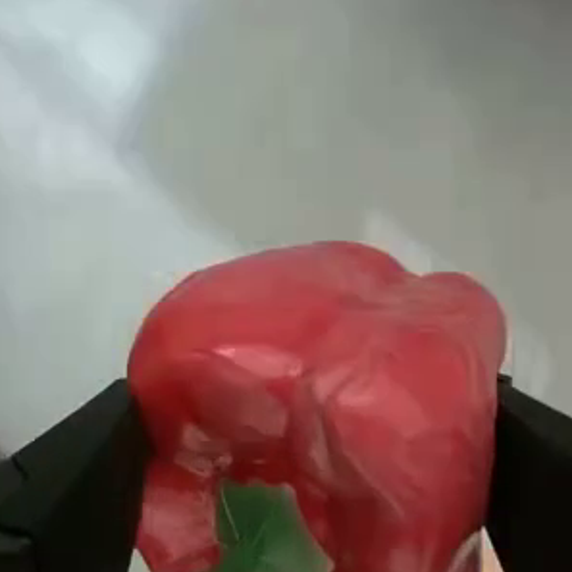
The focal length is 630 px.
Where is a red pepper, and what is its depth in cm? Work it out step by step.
Location: (314, 361)
Edge pixels: (156, 449), (492, 449)
Apparent span = 492 - 156 = 336 px
Actual span ≈ 5.1 cm
Distance from the camera = focal length × actual span / apparent span = 630 × 5.1 / 336 = 9.6 cm
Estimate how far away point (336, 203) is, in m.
0.295
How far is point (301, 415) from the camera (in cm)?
9.2
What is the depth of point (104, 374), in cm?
37.6
